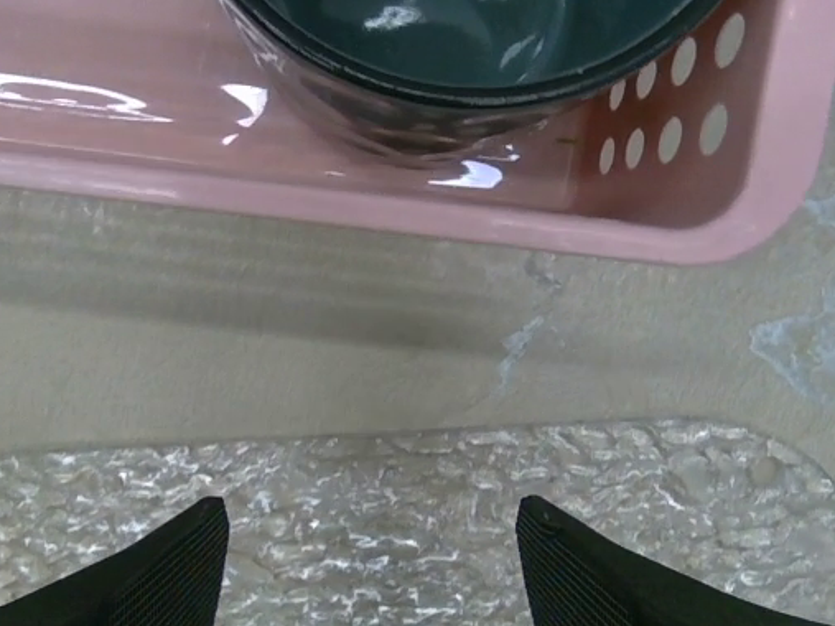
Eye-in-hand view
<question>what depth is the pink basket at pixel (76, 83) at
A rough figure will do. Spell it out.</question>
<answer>Eighteen centimetres</answer>
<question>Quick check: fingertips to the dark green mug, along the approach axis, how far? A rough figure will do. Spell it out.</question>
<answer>Ten centimetres</answer>
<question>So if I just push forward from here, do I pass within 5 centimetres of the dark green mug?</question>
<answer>No</answer>
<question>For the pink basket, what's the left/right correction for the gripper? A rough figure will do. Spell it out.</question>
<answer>Eight centimetres left</answer>
